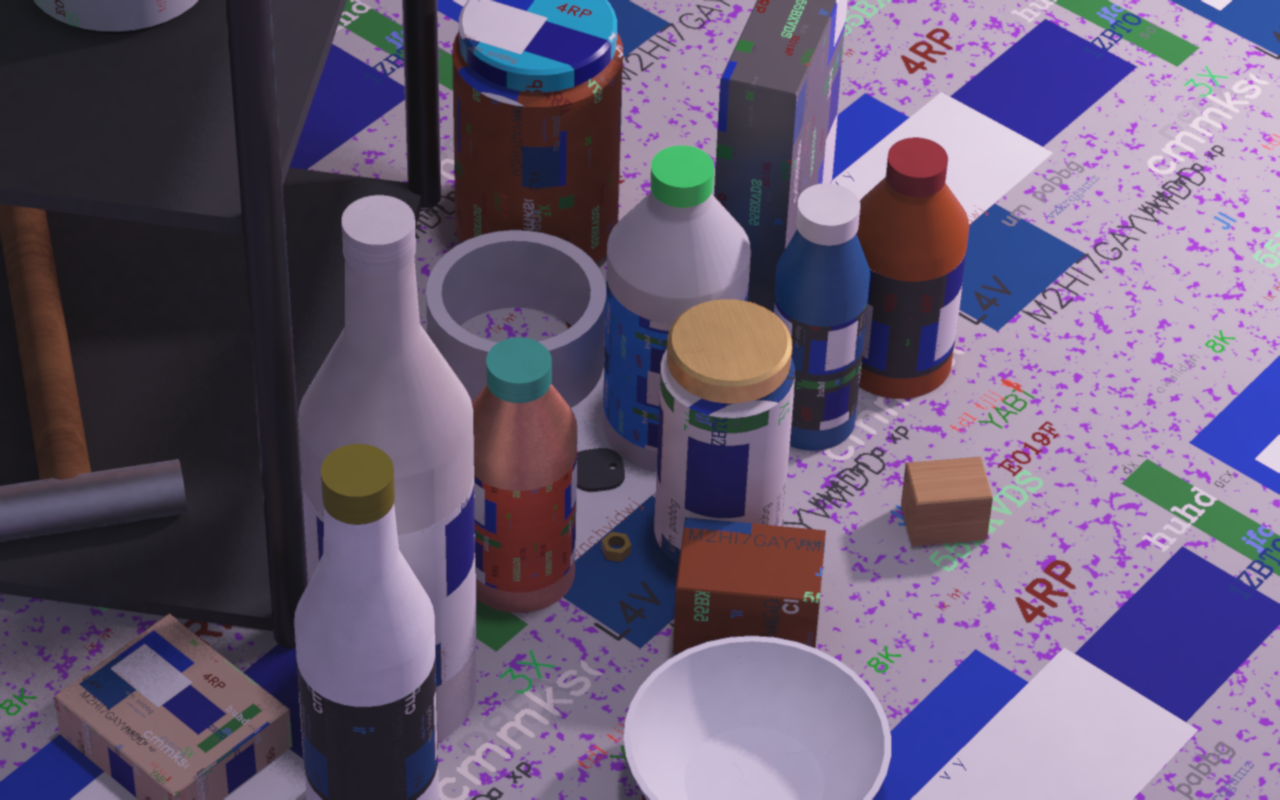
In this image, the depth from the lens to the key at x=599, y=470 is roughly 175 cm.
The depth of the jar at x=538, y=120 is 176 cm.
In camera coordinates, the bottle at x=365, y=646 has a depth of 147 cm.
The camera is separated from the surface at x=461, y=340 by 175 cm.
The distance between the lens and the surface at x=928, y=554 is 172 cm.
